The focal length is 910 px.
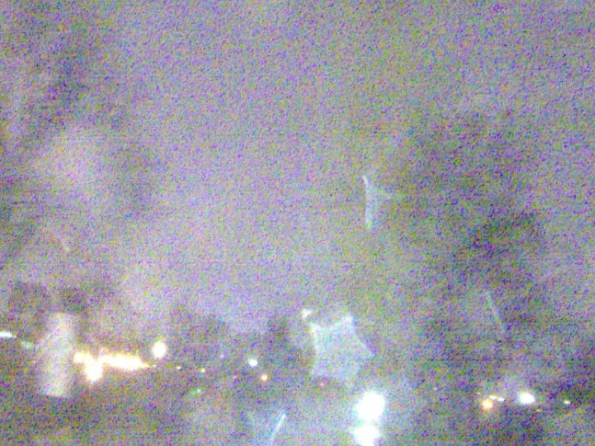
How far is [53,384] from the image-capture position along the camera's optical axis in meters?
17.0

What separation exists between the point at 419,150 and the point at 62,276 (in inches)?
608

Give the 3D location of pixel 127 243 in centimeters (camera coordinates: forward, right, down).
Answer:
(1775, -333, 33)

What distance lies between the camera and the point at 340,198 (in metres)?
4.19

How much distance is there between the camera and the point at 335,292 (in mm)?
4159

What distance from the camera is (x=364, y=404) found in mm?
3971

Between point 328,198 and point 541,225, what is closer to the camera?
point 328,198

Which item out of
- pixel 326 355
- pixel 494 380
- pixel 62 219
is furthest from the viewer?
pixel 494 380

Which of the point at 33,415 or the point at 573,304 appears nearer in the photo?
the point at 33,415

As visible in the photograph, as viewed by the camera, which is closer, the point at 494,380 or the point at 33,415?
the point at 33,415

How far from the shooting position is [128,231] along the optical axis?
17.6 meters

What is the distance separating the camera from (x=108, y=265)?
1893 cm

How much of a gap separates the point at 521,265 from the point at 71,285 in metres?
18.0

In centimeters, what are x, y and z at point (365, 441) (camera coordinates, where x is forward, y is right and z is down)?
(392, 29, 89)

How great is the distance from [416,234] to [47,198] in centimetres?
1234

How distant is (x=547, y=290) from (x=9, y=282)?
830 inches

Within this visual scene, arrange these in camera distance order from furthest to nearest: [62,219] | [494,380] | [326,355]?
[494,380] > [62,219] > [326,355]

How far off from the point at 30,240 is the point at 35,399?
15.6ft

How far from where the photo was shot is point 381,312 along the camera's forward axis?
13.3ft

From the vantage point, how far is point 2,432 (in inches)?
545

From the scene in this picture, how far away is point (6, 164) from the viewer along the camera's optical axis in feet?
55.4

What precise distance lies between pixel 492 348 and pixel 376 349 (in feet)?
95.5

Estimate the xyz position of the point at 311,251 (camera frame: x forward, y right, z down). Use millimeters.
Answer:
(4206, 52, 123)
